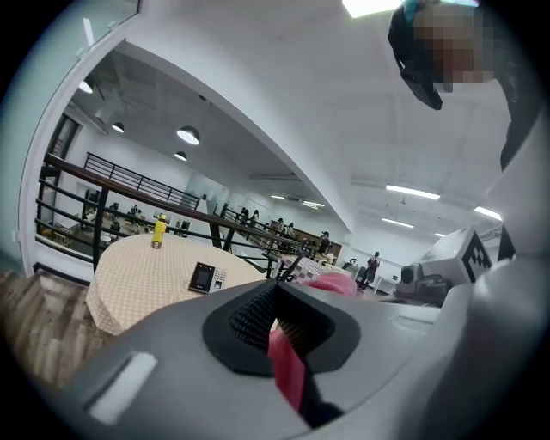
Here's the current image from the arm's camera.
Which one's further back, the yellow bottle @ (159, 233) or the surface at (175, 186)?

The surface at (175, 186) is deeper.

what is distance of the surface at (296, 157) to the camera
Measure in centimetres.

Estimated at 190.9 cm.

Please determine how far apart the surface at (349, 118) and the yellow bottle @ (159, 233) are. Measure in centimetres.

Best guess: 341.9 cm.

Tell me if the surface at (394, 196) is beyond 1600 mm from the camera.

Yep

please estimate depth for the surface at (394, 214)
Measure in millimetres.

Maybe 4624 mm.

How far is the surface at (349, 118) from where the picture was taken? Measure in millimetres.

It's about 2054 mm away.

